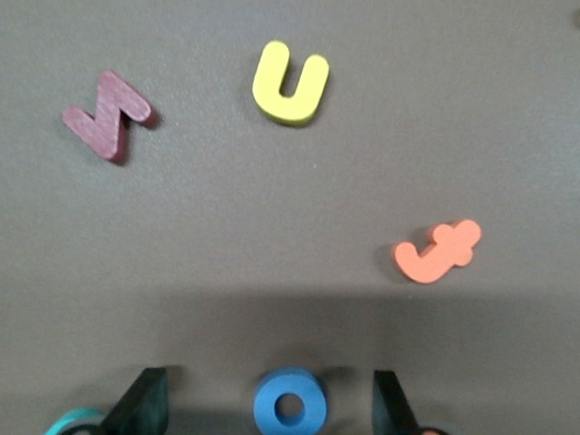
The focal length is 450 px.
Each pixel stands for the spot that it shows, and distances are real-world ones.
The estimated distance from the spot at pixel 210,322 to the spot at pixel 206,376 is 0.8in.
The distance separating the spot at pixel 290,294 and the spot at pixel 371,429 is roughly 2.3in.
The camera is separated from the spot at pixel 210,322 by 6.3in.
